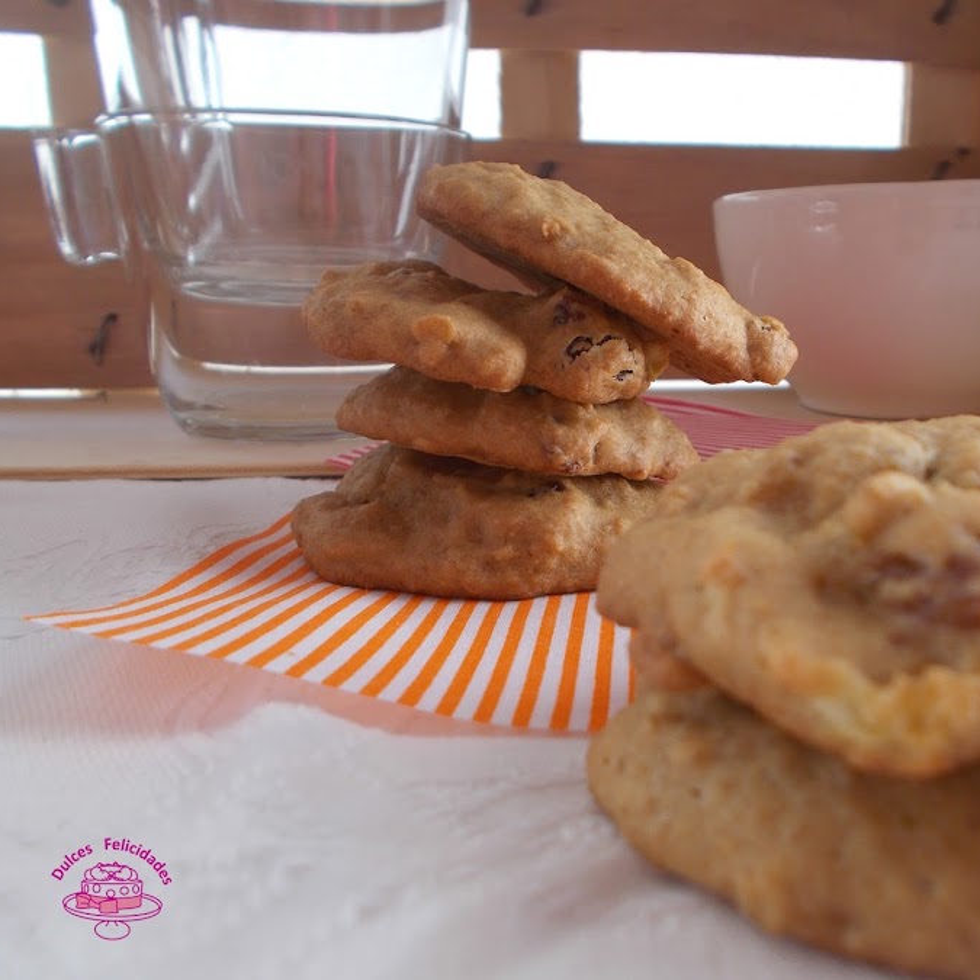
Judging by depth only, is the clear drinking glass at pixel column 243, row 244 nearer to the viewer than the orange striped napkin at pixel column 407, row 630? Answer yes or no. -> No
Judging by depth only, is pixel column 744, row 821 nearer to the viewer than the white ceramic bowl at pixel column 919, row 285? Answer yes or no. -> Yes
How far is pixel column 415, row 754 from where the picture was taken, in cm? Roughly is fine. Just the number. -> 24
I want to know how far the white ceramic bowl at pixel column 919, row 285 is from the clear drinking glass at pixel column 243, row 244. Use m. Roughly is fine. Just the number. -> 0.19
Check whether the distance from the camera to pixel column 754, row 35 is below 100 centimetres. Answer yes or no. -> Yes
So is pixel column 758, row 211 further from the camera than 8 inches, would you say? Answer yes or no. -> Yes
